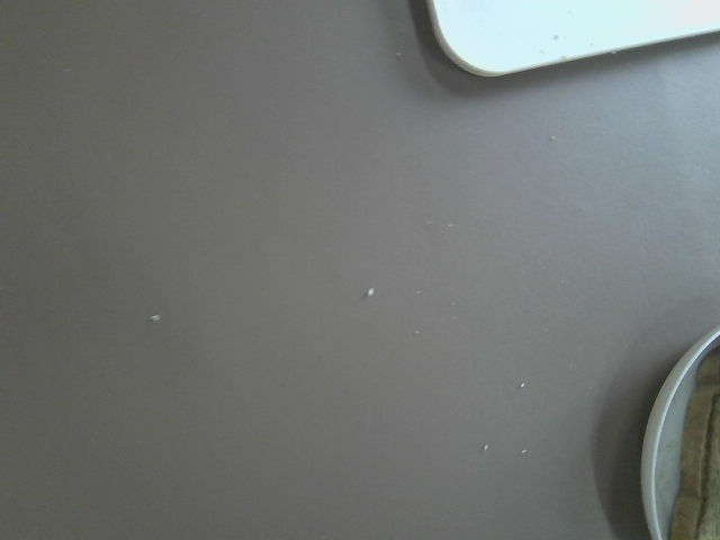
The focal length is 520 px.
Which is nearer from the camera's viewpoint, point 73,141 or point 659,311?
point 73,141

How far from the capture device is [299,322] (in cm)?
27.3

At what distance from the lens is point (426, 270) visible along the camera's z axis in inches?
11.50

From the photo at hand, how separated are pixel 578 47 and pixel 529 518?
280mm

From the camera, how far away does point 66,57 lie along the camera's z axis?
25.1cm

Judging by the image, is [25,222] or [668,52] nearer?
[25,222]

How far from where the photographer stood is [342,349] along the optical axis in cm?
27.8

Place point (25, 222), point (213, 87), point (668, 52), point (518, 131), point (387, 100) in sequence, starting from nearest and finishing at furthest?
1. point (25, 222)
2. point (213, 87)
3. point (387, 100)
4. point (518, 131)
5. point (668, 52)

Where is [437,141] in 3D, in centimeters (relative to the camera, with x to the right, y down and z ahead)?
(4.3, -7.5, 29.6)

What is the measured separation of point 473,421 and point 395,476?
2.10 inches

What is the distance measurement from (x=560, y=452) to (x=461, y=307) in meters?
0.106

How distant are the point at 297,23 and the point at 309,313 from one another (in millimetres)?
154

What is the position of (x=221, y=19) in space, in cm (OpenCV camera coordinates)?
(-7.2, -13.0, 26.9)

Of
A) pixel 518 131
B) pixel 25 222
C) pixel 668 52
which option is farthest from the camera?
pixel 668 52

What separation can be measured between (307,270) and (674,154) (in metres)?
0.250

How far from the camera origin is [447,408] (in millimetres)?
292

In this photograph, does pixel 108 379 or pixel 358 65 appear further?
pixel 358 65

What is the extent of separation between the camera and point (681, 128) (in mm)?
339

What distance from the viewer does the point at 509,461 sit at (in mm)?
300

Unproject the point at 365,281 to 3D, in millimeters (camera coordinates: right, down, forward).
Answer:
(2, 5, 282)

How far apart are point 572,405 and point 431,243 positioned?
0.130 meters

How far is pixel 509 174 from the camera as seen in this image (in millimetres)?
307

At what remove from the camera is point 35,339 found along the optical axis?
0.795 ft
